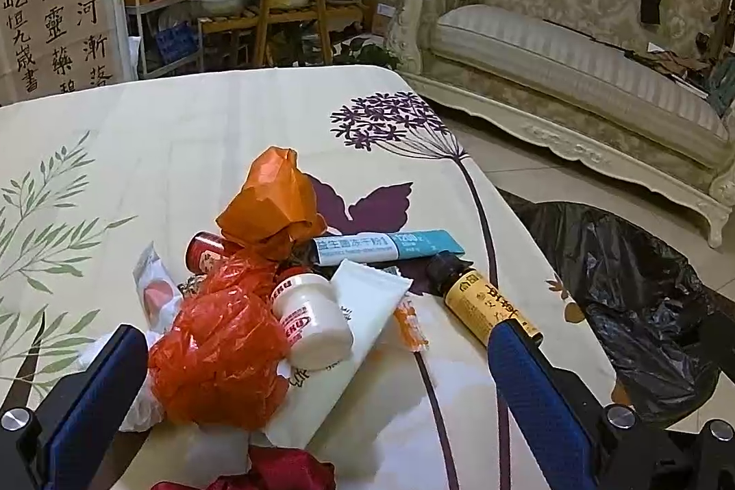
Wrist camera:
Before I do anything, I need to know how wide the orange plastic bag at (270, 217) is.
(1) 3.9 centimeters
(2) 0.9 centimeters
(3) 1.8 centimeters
(1) 3.9 centimeters
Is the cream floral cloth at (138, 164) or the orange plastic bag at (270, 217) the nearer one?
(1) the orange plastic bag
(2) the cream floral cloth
(1) the orange plastic bag
